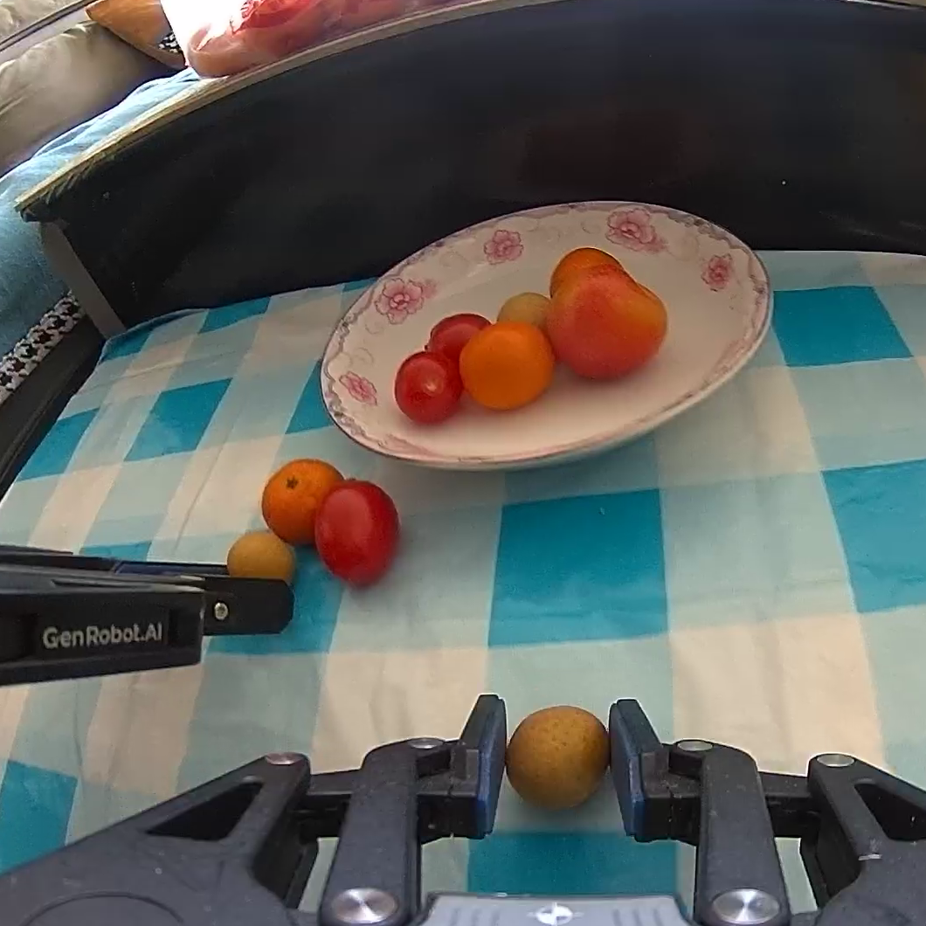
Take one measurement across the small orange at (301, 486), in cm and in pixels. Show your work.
True size ≈ 3.2 cm
Endpoints: (277, 536), (314, 459)
Apparent size = √((314 − 277)² + (536 − 459)²) = 85 px
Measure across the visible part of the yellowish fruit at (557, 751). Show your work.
True size ≈ 2.3 cm
Endpoints: (557, 706), (557, 809)
Apparent size = 809 − 706 = 103 px
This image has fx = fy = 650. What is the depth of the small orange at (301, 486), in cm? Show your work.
Depth = focal length × true size / apparent size = 650 × 3.2 / 85 = 24.5 cm
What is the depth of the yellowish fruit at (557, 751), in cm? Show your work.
Depth = focal length × true size / apparent size = 650 × 2.3 / 103 = 14.5 cm
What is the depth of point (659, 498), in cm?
21.8
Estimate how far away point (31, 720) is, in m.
0.21
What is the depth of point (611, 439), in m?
0.19
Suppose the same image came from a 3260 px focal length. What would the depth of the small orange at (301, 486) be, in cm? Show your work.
Depth = focal length × true size / apparent size = 3260 × 3.2 / 85 = 122.7 cm
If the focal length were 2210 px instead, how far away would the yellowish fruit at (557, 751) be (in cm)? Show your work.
Depth = focal length × true size / apparent size = 2210 × 2.3 / 103 = 49.3 cm
